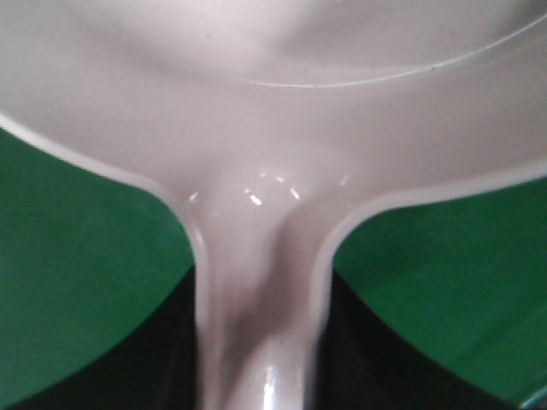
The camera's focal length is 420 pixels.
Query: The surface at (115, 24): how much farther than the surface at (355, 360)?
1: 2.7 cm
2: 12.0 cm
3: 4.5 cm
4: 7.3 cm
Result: 3: 4.5 cm
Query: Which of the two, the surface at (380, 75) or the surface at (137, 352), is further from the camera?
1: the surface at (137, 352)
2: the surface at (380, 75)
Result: 2: the surface at (380, 75)
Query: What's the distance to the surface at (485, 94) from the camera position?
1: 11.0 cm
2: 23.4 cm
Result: 1: 11.0 cm
